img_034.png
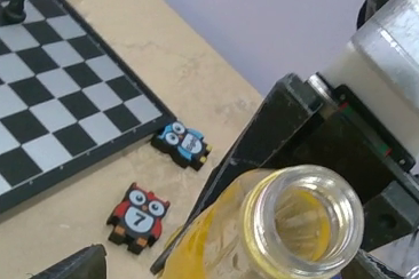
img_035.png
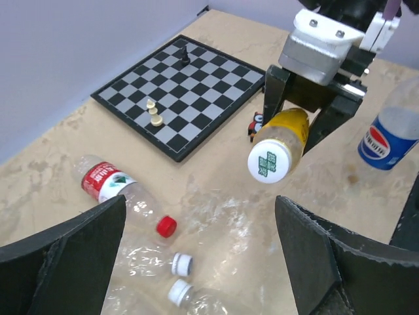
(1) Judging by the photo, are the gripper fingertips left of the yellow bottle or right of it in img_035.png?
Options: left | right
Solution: left
